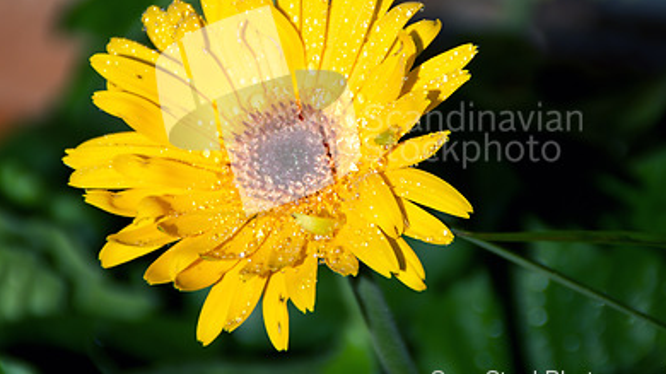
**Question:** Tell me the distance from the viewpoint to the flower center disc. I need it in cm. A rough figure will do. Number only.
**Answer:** 31

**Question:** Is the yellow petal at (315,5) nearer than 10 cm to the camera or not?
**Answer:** Nope

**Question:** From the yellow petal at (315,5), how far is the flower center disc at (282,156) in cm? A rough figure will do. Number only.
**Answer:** 4

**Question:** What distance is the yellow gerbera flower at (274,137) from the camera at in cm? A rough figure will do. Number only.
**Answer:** 31

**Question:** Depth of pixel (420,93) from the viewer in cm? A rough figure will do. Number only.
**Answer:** 28

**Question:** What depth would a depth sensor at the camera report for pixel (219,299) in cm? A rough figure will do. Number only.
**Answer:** 28

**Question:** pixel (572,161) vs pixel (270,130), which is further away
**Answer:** pixel (572,161)

